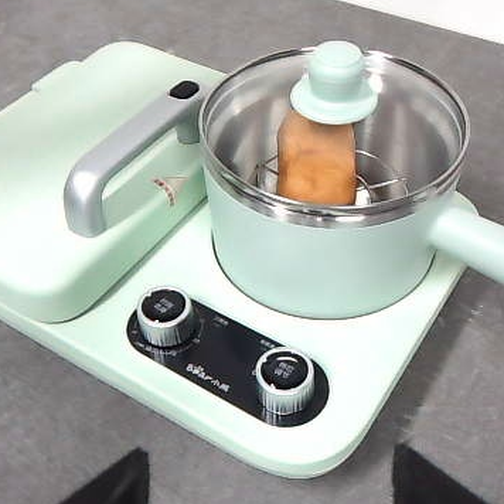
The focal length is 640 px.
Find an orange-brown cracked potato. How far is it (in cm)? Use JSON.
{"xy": [317, 157], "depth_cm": 37.0}
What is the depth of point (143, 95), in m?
0.489
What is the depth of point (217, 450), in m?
0.404
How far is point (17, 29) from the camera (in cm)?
73.2
